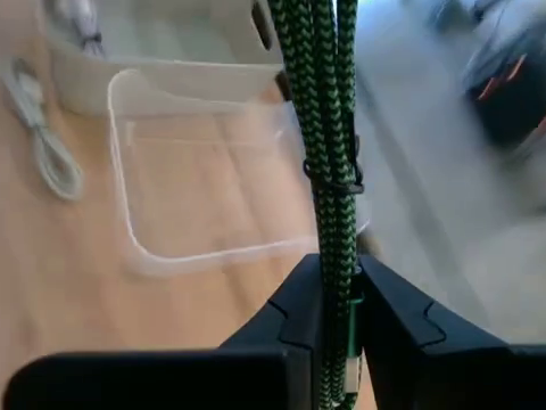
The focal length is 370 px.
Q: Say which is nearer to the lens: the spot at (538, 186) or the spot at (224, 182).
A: spot at (224, 182)
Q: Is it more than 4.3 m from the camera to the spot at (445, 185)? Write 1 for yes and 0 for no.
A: 0
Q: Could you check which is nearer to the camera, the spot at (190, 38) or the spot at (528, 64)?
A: spot at (190, 38)
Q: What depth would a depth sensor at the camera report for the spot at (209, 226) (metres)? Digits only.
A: 0.333
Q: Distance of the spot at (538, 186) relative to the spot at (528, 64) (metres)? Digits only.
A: 0.880
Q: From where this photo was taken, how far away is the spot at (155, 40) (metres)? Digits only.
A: 0.383
